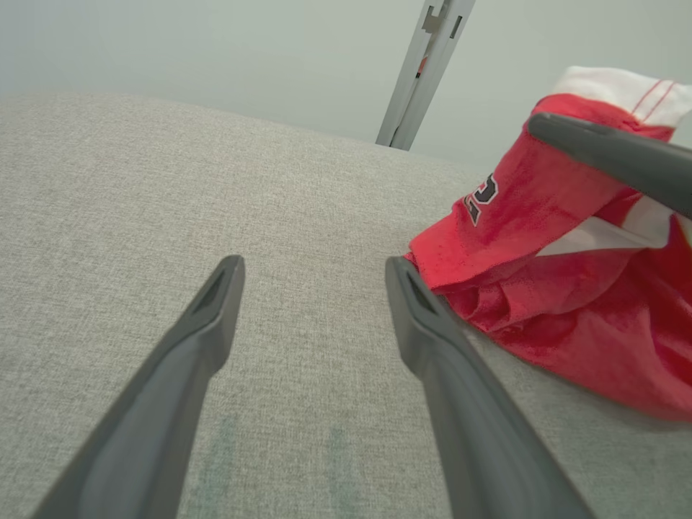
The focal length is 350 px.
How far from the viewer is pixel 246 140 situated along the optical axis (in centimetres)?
32.7

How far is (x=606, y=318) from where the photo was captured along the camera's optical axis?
0.20m

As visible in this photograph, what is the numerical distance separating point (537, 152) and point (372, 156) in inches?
9.11

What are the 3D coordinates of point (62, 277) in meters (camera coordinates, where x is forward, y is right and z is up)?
(0.166, -0.148, -0.010)

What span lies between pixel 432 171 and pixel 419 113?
14.36 inches

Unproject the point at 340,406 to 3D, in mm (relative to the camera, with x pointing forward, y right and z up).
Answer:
(167, -3, -69)

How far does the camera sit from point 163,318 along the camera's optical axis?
16.8 centimetres

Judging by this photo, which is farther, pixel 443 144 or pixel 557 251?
pixel 443 144

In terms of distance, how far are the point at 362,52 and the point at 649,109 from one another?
0.55 meters

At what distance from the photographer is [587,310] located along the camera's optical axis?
0.650ft

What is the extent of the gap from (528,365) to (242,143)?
0.28 m

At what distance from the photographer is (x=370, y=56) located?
609mm

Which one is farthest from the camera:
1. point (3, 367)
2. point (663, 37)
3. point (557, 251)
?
point (663, 37)

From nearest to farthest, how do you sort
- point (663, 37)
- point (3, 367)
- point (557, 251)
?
point (3, 367) → point (557, 251) → point (663, 37)

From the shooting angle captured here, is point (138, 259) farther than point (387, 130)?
No

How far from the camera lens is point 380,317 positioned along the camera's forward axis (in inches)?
8.25

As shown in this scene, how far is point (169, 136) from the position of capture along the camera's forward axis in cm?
29.4

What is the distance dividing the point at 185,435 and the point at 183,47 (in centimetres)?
68.0

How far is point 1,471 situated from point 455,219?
0.24 meters

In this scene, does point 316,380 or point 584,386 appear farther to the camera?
point 584,386

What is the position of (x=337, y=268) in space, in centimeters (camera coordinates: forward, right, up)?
(22.7, -0.5, -0.6)

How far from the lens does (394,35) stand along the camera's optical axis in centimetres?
59.2

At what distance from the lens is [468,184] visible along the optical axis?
0.38 m
